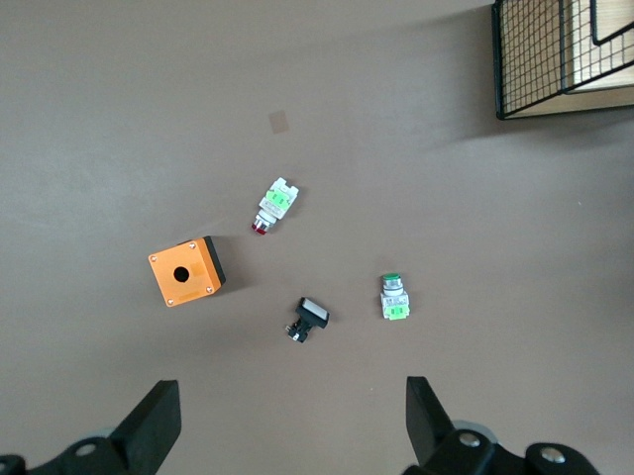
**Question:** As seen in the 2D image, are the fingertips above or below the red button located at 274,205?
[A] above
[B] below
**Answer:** B

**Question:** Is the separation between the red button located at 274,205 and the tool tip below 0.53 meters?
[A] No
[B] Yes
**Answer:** B

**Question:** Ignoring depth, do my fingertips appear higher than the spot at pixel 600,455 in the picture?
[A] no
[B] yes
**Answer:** B

